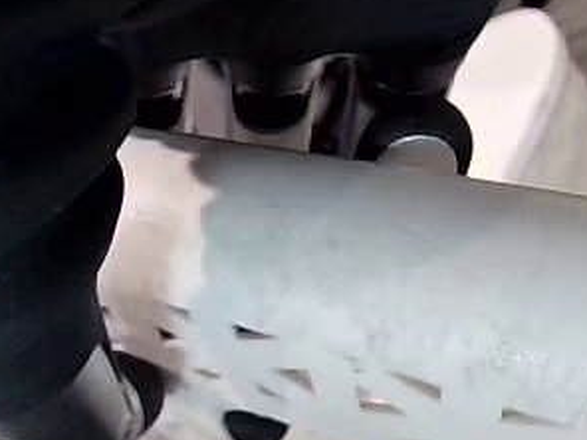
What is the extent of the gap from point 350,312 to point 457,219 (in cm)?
2.1

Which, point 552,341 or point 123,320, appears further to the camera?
point 123,320

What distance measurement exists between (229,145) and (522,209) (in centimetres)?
5.0

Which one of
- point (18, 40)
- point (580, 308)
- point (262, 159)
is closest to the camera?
point (18, 40)

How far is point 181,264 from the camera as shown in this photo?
103 mm

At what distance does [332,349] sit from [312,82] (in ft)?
0.17

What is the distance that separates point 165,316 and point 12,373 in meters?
0.04

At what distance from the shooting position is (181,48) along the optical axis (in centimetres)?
8.9

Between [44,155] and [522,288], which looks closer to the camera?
[44,155]

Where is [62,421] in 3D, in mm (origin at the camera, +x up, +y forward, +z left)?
(-31, 88, 36)

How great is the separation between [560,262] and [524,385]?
1.8cm

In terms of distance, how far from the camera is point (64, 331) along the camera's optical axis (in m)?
0.07

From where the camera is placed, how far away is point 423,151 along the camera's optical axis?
128mm

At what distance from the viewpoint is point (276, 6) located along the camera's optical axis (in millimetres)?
85

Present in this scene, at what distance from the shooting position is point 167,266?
0.340ft

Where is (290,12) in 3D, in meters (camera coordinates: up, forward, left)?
(0.027, 0.086, 0.001)

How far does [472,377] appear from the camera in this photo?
3.55 inches

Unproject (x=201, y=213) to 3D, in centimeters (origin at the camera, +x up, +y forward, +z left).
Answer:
(0.1, 10.1, 1.6)

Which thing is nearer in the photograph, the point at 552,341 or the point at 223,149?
the point at 552,341

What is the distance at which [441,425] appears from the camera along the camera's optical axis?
96 millimetres

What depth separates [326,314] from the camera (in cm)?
9.8

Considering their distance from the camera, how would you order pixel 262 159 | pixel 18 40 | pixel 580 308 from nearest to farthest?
pixel 18 40 < pixel 580 308 < pixel 262 159

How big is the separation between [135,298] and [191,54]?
0.04m
